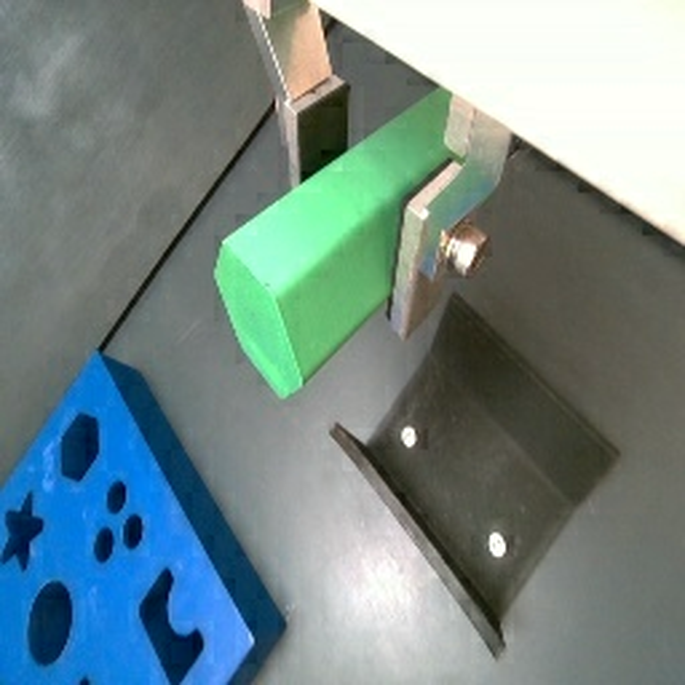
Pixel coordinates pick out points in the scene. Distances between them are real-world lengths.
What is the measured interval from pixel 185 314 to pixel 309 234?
12.08 inches

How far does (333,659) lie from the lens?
0.287 meters

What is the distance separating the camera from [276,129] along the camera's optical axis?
0.417m

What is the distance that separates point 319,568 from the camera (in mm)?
304

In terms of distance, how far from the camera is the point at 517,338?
0.298 meters

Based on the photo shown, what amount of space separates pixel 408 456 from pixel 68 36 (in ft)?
1.265

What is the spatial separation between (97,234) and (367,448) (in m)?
0.299

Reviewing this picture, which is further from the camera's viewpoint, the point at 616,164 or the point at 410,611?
the point at 410,611

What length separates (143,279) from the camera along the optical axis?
415 mm

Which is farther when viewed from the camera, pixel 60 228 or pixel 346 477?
pixel 60 228

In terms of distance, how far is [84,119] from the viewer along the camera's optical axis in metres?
0.372

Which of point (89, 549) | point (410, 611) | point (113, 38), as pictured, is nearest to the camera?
point (410, 611)

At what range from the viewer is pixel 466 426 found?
288 millimetres

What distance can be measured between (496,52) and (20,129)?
430 mm

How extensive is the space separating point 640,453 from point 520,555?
89mm

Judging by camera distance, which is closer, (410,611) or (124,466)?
(410,611)

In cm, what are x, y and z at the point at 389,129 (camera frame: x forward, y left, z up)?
(15.0, -2.0, 5.8)

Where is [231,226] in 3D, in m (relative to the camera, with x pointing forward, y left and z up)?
(0.406, 0.100, 0.087)

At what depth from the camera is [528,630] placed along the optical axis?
0.838ft

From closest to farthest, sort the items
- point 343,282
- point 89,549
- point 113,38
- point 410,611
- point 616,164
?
point 616,164, point 343,282, point 410,611, point 89,549, point 113,38

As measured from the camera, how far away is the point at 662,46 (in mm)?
53

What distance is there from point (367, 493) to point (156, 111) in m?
0.320

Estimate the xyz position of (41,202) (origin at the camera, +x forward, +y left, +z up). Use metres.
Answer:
(0.375, 0.265, 0.097)
